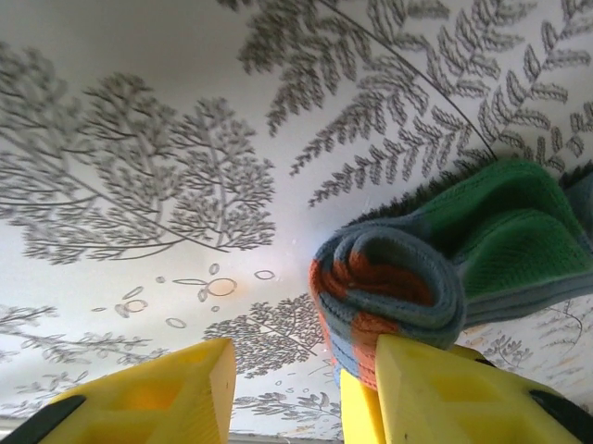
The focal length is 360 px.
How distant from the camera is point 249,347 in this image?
0.144 meters

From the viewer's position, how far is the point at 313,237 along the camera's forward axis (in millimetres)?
107

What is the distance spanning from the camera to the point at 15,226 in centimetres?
7.8

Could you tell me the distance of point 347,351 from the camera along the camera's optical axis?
4.31 inches

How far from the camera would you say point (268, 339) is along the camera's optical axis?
14.4 centimetres

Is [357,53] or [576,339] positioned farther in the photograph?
[576,339]

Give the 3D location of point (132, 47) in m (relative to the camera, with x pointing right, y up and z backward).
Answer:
(-0.028, 0.029, -0.060)

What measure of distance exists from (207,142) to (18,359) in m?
0.097

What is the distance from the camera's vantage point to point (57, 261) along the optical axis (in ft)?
0.289

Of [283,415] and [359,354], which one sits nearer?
[359,354]

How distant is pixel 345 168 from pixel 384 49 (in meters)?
0.029

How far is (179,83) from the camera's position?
0.066 metres

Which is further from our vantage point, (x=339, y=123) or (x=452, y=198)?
(x=452, y=198)

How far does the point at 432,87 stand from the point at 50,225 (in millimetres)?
91

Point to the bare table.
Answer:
(139,120)

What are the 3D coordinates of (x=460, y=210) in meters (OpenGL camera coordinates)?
(0.047, 0.004, -0.105)

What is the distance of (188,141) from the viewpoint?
2.94 inches

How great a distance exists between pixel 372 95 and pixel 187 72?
0.039 meters
